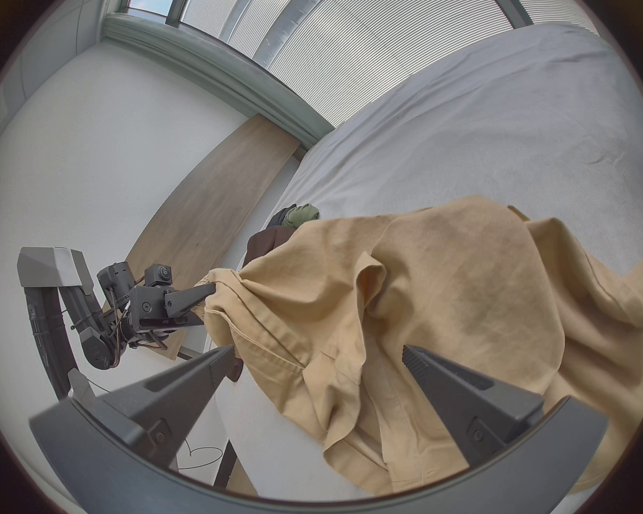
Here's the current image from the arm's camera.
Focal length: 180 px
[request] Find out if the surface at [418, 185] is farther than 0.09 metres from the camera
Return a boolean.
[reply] True
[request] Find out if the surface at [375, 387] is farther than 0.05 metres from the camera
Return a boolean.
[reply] True
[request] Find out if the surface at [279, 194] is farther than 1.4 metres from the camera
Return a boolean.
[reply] False
